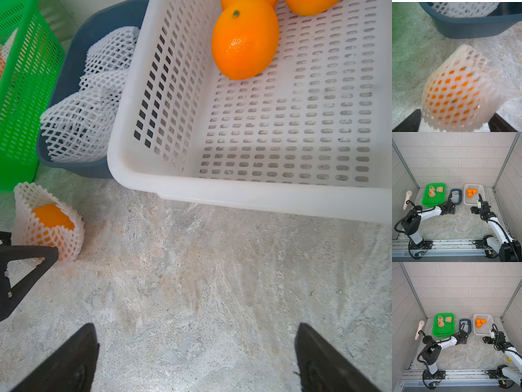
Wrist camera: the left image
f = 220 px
What 3D move, in the hand's own frame, puts the fingertips on the white basket located at (262,200)? No need to be exact. Tell me briefly.
=> Travel 43 mm to the right, 29 mm up and 65 mm forward.
